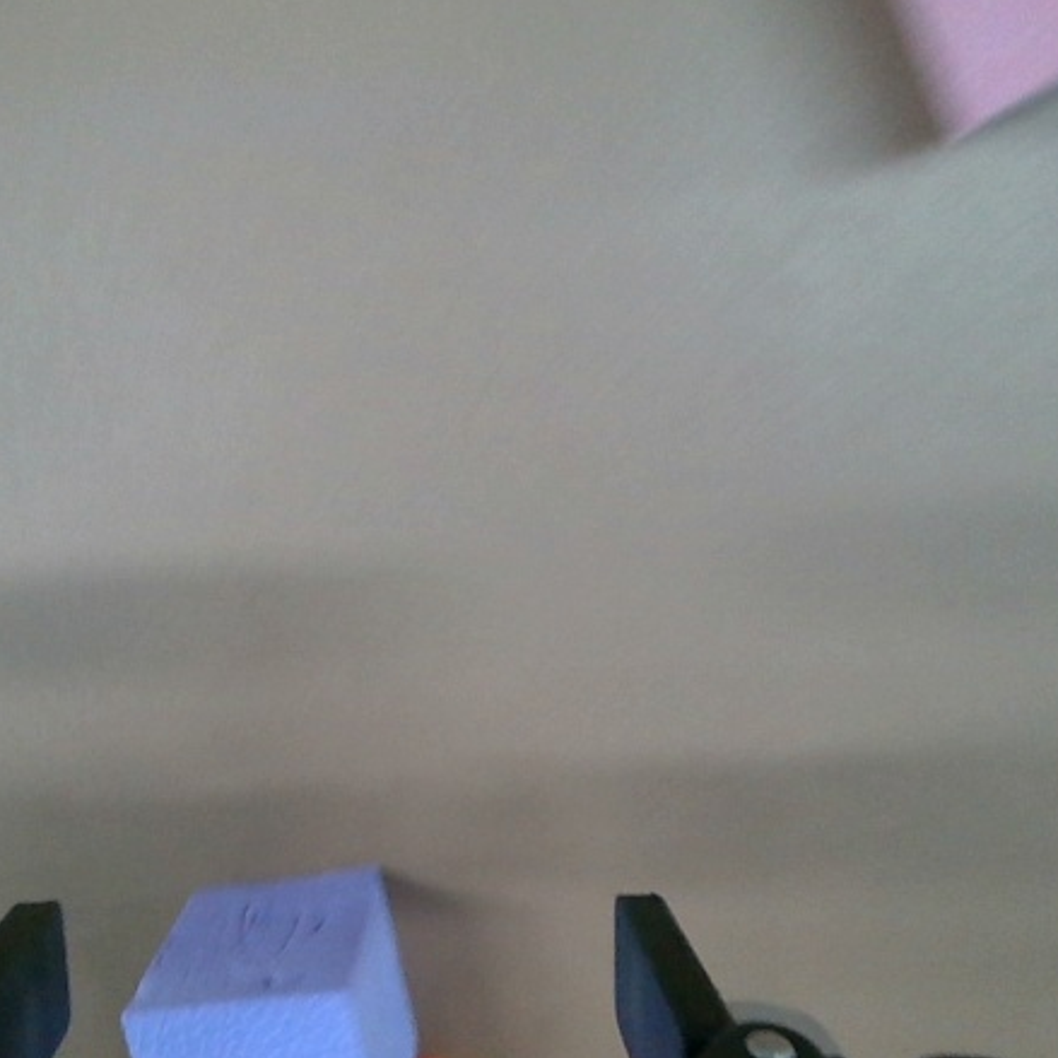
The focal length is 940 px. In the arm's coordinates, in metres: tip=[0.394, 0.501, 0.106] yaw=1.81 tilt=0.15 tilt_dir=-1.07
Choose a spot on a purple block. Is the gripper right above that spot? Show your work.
Purple block: at (268, 1025)
Spot straight below the gripper: (418, 718)
Error right in the picture: about -0.028 m
Error up in the picture: about -0.054 m
Picture right, in the arm's axes = (cos(yaw), sin(yaw)) = (cos(1.81), sin(1.81)) = (-0.237, 0.972)
Picture up, in the arm's axes = (-sin(yaw), cos(yaw)) = (-0.972, -0.237)
Move = error right * picture right + error up * picture up = -0.028 * (-0.237, 0.972) + (-0.054) * (-0.972, -0.237) = (0.059, -0.014) m
Goal = tip + move = (0.394, 0.501) + (0.059, -0.014) = (0.453, 0.487) m
Distance to move = sqrt(0.059^2 + (-0.014)^2) = 0.061 m
Lined up (within 0.02 m)? 0.061 >= 0.02, so no
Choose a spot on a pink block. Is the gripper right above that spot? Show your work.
Pink block: at (991, 46)
Spot straight below the gripper: (418, 718)
Error right in the picture: about 0.133 m
Error up in the picture: about 0.165 m
Picture right, in the arm's axes = (cos(yaw), sin(yaw)) = (cos(1.81), sin(1.81)) = (-0.237, 0.972)
Picture up, in the arm's axes = (-sin(yaw), cos(yaw)) = (-0.972, -0.237)
Move = error right * picture right + error up * picture up = 0.133 * (-0.237, 0.972) + 0.165 * (-0.972, -0.237) = (-0.192, 0.090) m
Goal = tip + move = (0.394, 0.501) + (-0.192, 0.090) = (0.202, 0.591) m
Distance to move = sqrt((-0.192)^2 + 0.090^2) = 0.212 m
Lined up (within 0.02 m)? 0.212 >= 0.02, so no
